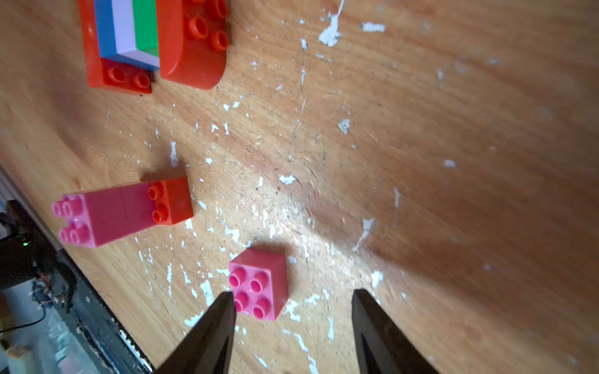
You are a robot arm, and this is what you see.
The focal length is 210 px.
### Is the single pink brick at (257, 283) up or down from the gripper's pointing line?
Down

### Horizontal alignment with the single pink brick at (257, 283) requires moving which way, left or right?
Left

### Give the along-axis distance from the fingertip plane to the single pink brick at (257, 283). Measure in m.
0.026 m

